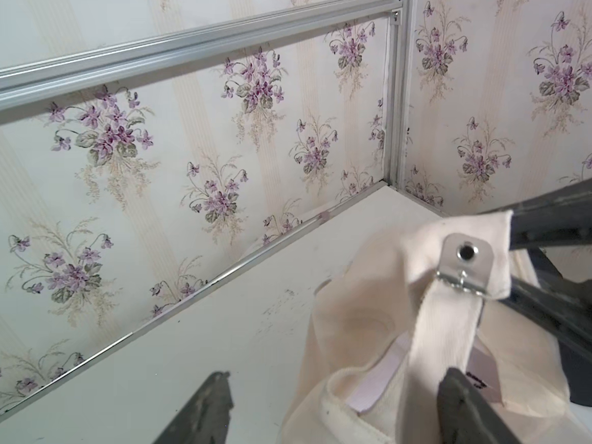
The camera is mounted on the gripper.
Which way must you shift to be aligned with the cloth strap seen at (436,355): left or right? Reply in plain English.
To bring the tool in line with the cloth strap seen at (436,355), nudge it right.
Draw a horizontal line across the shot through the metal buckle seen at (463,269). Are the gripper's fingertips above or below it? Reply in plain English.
The gripper's fingertips appear below the metal buckle seen at (463,269) in the shot.
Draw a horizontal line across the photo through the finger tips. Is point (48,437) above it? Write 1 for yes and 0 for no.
0.
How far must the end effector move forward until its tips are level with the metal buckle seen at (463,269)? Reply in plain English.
Measured along the approach axis, the fingertips are short of the metal buckle seen at (463,269) by 3.3 cm.
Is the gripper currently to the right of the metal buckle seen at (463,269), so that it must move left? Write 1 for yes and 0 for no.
0
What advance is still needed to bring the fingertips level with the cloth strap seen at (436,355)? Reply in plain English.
Along where the gripper points, the separation between its tips and the cloth strap seen at (436,355) is 1.1 cm.
